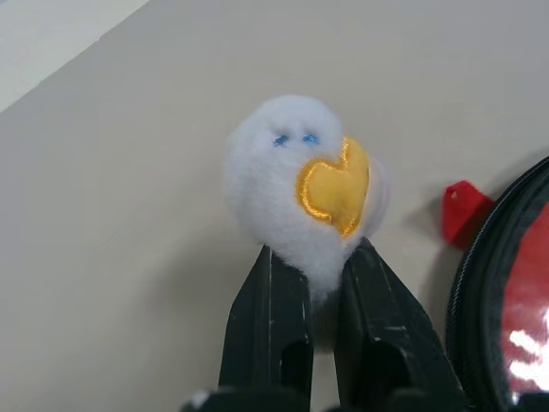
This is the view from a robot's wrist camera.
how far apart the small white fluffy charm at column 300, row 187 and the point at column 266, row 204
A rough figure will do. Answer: 8 millimetres
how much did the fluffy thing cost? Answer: Can't tell from a photo.
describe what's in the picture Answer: Dark gripper fingers are at a small fluffy white plush with blue stitched marks and a yellow patch, with part of a red and black zippered item to the right.
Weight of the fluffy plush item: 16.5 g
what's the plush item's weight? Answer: The plush item weighs 16.5 g.
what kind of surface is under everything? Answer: A plain, light grey surface.
